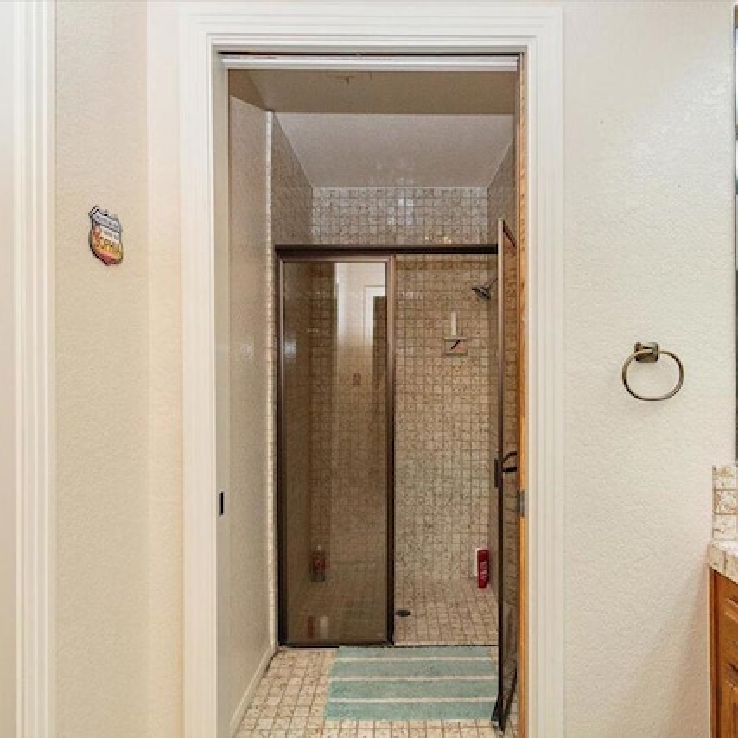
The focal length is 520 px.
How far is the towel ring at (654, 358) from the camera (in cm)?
135.8
